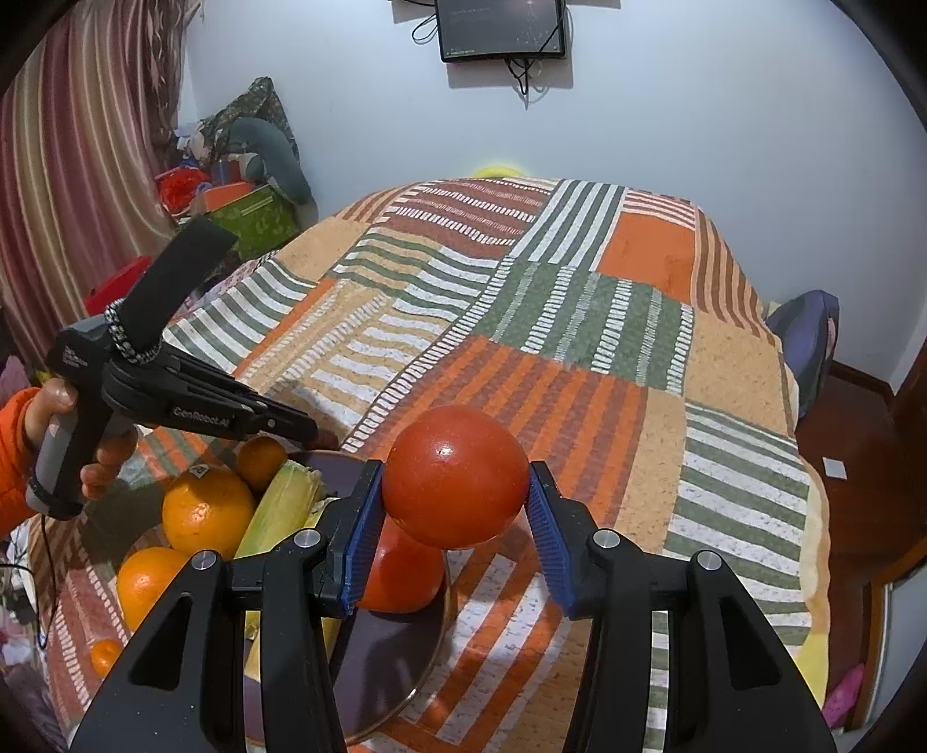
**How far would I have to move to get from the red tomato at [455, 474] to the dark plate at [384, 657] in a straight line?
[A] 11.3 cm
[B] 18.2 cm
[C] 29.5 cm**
[A]

